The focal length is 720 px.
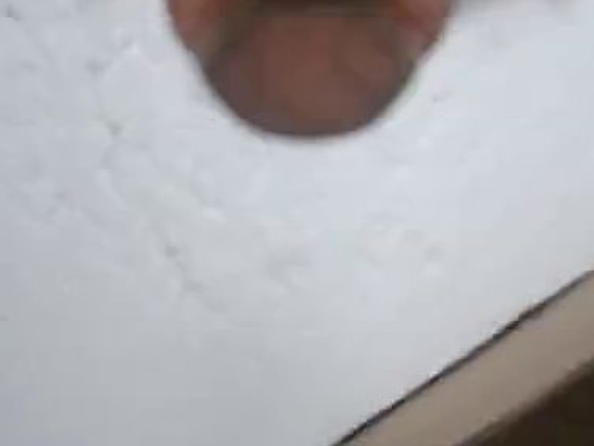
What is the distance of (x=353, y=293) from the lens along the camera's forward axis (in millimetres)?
259

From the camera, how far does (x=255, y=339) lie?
0.903ft

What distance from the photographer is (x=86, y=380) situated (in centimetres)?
30.3

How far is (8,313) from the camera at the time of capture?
0.310m

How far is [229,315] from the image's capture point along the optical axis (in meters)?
0.277

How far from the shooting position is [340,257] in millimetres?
259

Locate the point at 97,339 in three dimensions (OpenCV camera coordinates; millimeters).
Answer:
(-80, 46, 298)

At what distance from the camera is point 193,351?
0.934ft

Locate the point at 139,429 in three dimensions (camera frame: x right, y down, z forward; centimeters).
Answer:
(-6.2, 8.1, 29.8)

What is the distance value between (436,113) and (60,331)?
0.177m

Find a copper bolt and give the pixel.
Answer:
[308,10]

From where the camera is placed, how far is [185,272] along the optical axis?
0.280 meters
